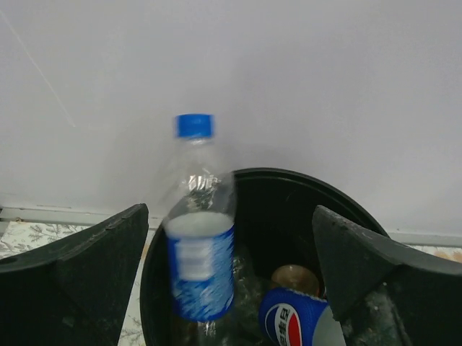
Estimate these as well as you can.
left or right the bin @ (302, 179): Right
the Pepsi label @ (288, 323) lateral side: Right
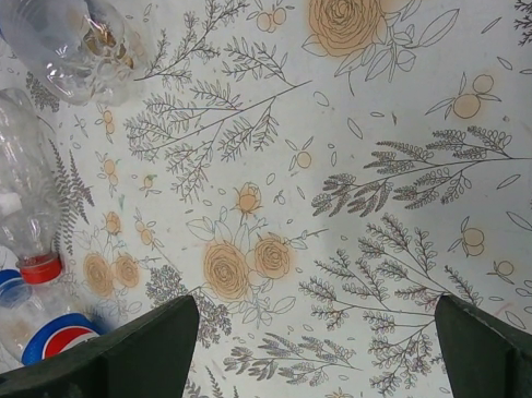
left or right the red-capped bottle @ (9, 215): Left
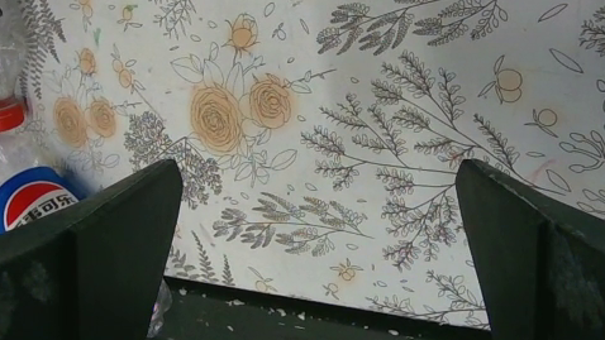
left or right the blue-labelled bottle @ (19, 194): Left
